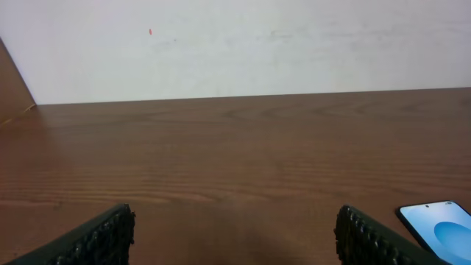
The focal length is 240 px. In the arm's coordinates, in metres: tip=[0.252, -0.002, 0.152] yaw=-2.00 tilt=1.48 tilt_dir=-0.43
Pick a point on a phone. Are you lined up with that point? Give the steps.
Phone: pixel (437, 221)
Going straight down, the gripper lands: below the picture
Offset right in the picture: about 0.222 m
Offset up in the picture: about 0.115 m
Picture right, in the arm's axes = (cos(yaw), sin(yaw)) = (cos(-2.00), sin(-2.00)) = (-0.416, -0.909)
Picture up, in the arm's axes = (-sin(yaw), cos(yaw)) = (0.909, -0.416)
Move = offset right * picture right + offset up * picture up = 0.222 * (-0.416, -0.909) + 0.115 * (0.909, -0.416) = (0.012, -0.250) m
Goal = tip + move = (0.252, -0.002) + (0.012, -0.250) = (0.264, -0.252) m
Length of the move = sqrt(0.012^2 + (-0.250)^2) = 0.250 m
Lined up (within 0.02 m)? 0.250 >= 0.02, so no
